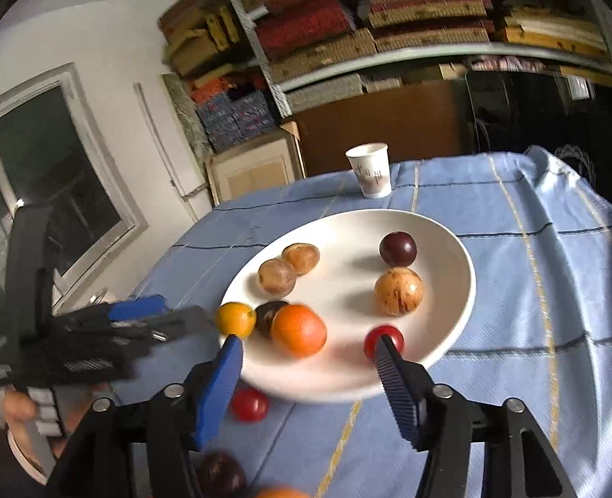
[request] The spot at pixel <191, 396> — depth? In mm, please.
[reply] 72
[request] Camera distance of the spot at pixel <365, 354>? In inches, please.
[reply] 8.0
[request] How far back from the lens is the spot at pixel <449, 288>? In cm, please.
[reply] 21.3
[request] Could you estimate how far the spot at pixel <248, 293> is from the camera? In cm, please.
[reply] 30.8
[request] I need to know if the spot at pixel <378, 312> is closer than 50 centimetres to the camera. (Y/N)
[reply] Y
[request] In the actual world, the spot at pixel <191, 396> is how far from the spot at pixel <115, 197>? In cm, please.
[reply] 154.3
